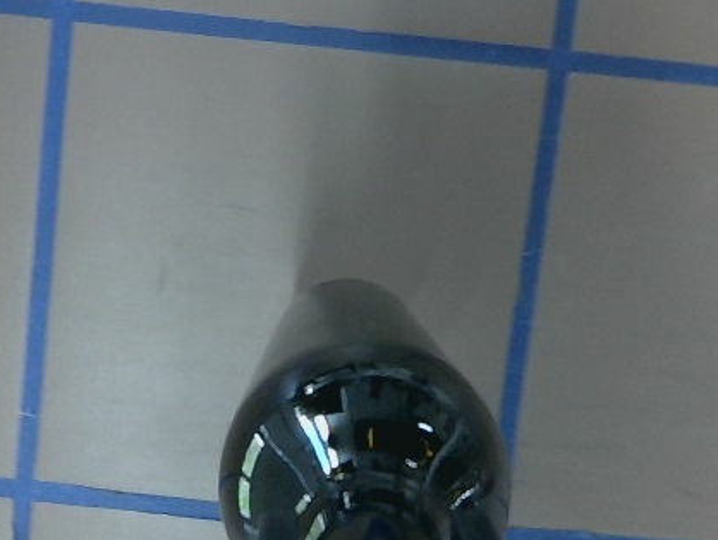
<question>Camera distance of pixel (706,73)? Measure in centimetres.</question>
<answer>I'd say 39.7 centimetres.</answer>
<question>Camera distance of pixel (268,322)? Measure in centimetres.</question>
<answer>I'd say 39.5 centimetres.</answer>
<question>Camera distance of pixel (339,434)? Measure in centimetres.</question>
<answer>I'd say 18.7 centimetres.</answer>
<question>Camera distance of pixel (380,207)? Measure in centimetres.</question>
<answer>I'd say 39.3 centimetres.</answer>
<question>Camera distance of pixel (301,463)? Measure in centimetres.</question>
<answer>I'd say 18.5 centimetres.</answer>
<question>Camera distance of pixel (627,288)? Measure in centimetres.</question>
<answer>I'd say 40.5 centimetres.</answer>
